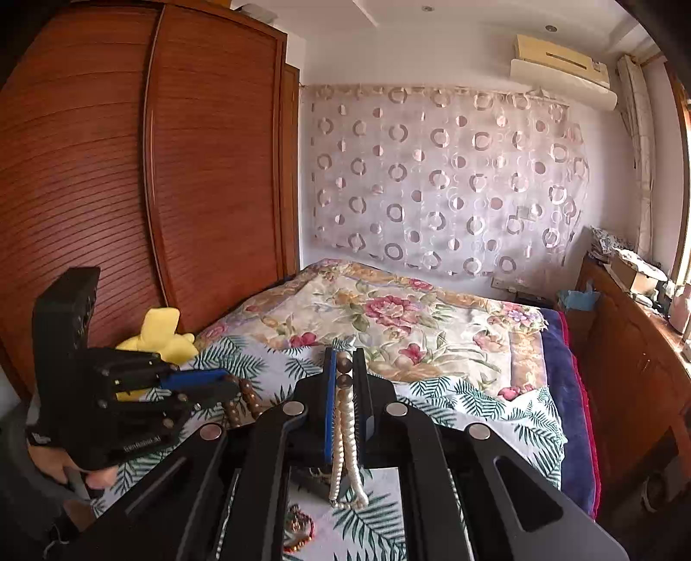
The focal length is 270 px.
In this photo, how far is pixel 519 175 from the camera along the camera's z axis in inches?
57.71

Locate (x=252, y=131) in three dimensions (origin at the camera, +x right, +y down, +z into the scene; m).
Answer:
(-0.425, -0.740, 1.017)

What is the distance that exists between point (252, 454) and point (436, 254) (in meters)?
2.127

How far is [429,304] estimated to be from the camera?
1.256 m

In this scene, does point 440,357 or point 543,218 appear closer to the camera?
point 440,357

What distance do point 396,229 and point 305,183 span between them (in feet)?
3.021

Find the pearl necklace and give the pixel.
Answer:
[347,452]

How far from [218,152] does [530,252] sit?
206.0 centimetres

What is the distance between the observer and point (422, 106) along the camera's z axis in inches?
61.90

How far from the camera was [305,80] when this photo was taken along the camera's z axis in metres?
1.816

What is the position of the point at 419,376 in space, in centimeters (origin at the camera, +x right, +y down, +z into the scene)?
(24.7, 27.7, 81.6)

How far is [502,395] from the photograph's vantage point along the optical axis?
69.2 cm

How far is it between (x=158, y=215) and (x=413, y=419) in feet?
3.230

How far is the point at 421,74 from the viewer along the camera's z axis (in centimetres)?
145.8

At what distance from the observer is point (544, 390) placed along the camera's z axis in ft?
2.243

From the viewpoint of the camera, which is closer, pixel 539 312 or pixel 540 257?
pixel 539 312

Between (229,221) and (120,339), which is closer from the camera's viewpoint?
(120,339)

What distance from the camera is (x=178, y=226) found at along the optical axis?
83.2cm
